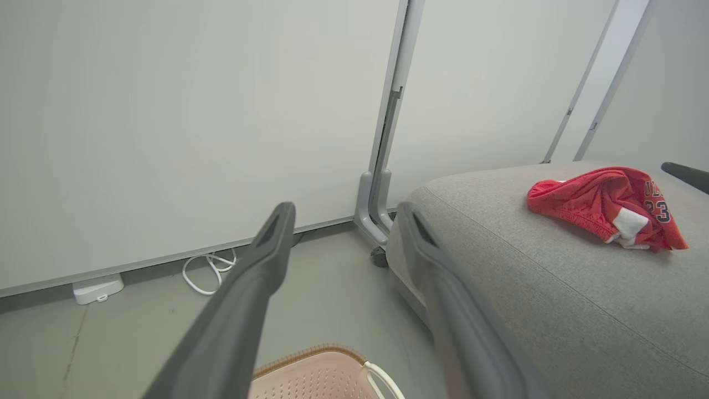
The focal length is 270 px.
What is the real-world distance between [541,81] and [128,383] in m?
1.558

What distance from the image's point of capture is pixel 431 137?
938 millimetres

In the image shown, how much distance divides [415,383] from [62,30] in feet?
2.935

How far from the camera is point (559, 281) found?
1.222ft

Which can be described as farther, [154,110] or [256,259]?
[154,110]

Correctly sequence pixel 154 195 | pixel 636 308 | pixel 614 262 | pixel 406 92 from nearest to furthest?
pixel 636 308, pixel 614 262, pixel 154 195, pixel 406 92

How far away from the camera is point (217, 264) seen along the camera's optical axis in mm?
757

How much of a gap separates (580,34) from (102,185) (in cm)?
164.7

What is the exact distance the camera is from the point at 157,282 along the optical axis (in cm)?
67.8

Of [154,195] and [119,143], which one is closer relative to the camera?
[119,143]

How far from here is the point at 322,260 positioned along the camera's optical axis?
0.839m

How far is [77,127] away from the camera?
18.22 inches

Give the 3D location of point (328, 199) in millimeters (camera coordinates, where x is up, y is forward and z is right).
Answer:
(-26, 842, -78)

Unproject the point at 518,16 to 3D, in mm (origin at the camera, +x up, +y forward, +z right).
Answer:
(566, 854, 534)

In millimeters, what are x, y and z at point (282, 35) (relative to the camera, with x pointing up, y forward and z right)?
(329, 564, -150)

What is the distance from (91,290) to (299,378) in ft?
1.811

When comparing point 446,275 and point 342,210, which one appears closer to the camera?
point 446,275

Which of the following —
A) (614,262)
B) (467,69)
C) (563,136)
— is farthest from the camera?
(563,136)

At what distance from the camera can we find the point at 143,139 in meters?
0.525

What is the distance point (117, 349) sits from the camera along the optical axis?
1.712 feet

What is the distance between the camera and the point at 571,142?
4.305 ft

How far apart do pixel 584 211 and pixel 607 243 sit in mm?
58

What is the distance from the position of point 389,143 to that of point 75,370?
0.890 meters
